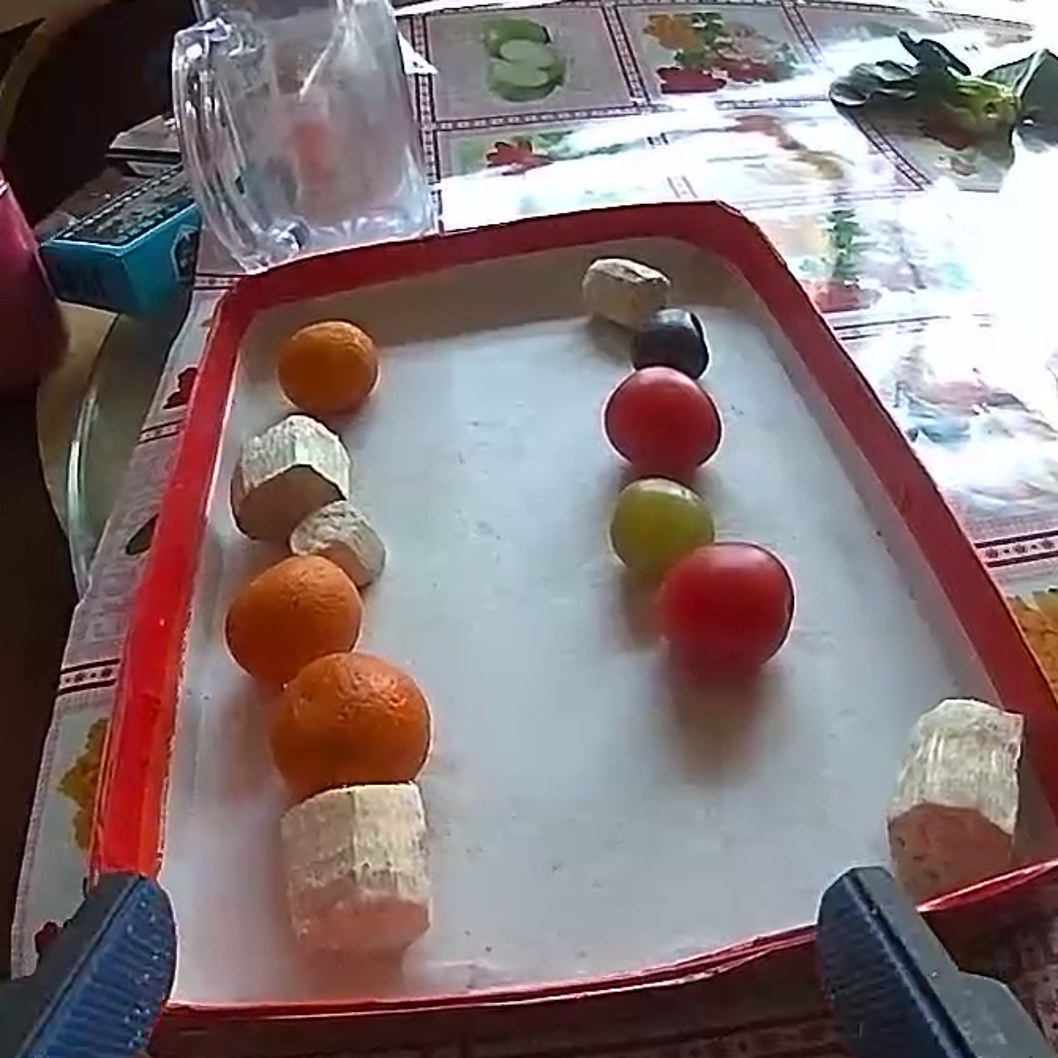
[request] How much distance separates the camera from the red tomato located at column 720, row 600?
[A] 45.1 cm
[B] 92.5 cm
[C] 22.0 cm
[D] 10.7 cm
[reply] C
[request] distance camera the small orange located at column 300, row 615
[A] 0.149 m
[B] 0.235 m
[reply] B
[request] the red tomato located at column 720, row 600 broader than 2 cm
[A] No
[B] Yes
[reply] B
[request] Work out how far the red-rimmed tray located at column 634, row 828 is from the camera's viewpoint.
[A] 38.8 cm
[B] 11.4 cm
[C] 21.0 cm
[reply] C
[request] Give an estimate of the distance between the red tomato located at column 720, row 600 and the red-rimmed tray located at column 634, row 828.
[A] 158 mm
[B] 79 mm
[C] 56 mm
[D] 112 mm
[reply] C
